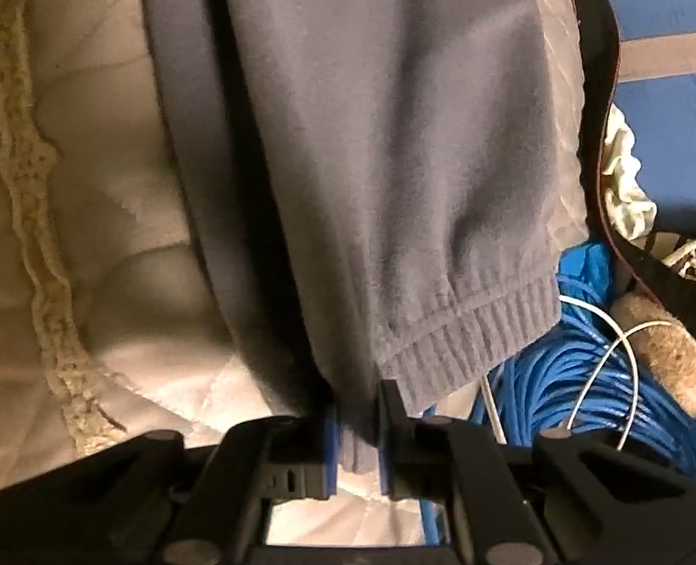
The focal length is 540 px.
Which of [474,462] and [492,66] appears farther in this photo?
[492,66]

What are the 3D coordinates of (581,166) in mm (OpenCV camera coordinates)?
(209, -103, 456)

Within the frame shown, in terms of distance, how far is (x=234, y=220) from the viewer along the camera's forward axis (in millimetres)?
155

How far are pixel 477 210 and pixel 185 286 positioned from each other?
0.343 ft

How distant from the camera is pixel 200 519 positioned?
0.06 metres

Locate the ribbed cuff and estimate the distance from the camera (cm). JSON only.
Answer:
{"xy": [474, 349], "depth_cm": 18.6}

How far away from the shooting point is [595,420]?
375mm

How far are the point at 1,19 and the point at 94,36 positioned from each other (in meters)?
0.03

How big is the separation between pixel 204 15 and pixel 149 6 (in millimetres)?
17

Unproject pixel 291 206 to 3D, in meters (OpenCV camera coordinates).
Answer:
(-0.014, -0.019, 0.134)

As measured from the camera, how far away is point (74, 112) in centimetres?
12.8

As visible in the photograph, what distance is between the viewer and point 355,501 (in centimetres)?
22.3

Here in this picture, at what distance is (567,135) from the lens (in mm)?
427

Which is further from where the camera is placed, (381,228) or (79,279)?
(381,228)

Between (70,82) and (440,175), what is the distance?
0.12m

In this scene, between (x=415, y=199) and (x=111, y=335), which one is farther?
(x=415, y=199)

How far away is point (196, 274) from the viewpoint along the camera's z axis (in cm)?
15.5

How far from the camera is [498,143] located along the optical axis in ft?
0.65
